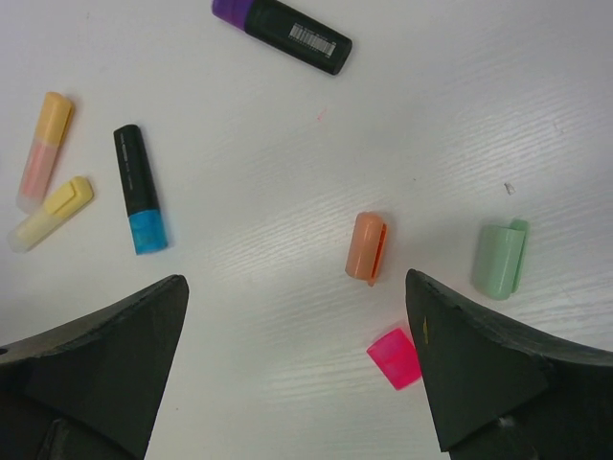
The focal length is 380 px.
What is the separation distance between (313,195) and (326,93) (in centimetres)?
6.8

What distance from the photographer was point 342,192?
25.2cm

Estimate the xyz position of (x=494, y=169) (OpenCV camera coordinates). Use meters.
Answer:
(0.108, -0.037, 0.217)

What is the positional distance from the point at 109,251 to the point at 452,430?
0.32 metres

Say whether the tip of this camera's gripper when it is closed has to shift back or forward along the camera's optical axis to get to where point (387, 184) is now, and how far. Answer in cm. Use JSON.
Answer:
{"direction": "forward", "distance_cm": 9.1}

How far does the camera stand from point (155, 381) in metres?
0.12

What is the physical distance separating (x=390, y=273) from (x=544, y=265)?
0.09 metres

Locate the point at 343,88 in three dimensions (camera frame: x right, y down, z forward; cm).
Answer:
(2.3, -9.4, 24.7)

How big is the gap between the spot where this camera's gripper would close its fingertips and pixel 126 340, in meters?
0.07

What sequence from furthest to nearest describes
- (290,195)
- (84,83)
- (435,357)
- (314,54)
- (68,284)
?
(68,284), (84,83), (290,195), (314,54), (435,357)

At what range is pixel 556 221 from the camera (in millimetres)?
208

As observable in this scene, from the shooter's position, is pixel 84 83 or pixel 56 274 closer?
pixel 84 83

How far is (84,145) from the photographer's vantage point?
13.20 inches

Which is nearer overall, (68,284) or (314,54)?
(314,54)

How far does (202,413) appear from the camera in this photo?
30.7 centimetres

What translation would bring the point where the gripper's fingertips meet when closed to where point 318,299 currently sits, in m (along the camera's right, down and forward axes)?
(0.012, 0.027, 0.114)

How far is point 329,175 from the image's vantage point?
254 millimetres

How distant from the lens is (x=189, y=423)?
12.32 inches

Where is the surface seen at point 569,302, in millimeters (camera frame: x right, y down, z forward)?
(145, 39, 208)

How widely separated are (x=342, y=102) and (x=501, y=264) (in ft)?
0.45

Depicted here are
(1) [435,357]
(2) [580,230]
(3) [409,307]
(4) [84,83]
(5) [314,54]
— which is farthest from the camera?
(4) [84,83]

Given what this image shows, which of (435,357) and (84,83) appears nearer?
(435,357)

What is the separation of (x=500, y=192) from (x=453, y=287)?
0.204ft

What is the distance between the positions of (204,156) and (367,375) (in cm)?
19.8

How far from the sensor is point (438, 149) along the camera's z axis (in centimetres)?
22.8

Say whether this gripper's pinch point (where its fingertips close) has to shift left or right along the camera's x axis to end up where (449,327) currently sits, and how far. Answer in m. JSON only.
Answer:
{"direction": "right", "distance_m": 0.044}

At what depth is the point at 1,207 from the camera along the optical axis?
38.4 cm
